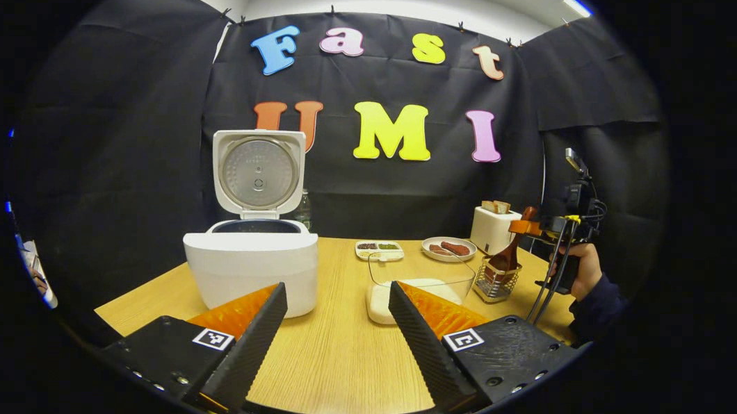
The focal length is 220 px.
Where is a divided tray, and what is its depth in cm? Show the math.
Location: (378, 249)
Endpoints: (354, 250), (403, 252)
Size in the image = √((403 - 354)² + (252 - 250)²) = 49 px
Physical size ≈ 16.0 cm
Depth = focal length · physical size / size in the image = 220 · 16.0 / 49 = 71.8 cm
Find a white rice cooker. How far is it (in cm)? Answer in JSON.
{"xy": [251, 269], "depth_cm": 28.6}
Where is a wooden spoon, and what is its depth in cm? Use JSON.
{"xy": [510, 252], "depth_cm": 35.9}
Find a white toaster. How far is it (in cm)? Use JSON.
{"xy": [493, 227], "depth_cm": 60.7}
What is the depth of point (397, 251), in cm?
68.9
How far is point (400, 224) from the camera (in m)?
0.94
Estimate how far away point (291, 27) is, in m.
0.88
